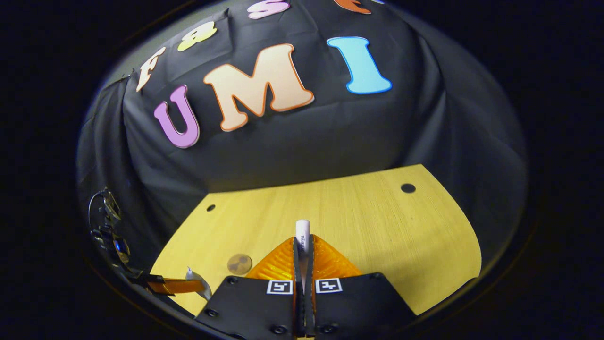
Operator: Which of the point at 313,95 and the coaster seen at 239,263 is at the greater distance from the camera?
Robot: The point at 313,95, I'd say.
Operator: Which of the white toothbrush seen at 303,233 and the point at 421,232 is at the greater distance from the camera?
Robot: The point at 421,232, I'd say.
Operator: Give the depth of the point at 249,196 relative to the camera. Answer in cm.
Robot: The camera is 65.5 cm from the point at 249,196.
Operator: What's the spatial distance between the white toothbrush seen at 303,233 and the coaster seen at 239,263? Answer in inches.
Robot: Roughly 13.7 in.
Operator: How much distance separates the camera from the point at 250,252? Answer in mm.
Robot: 369 mm, roughly.
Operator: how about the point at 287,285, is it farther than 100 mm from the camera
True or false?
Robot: False.
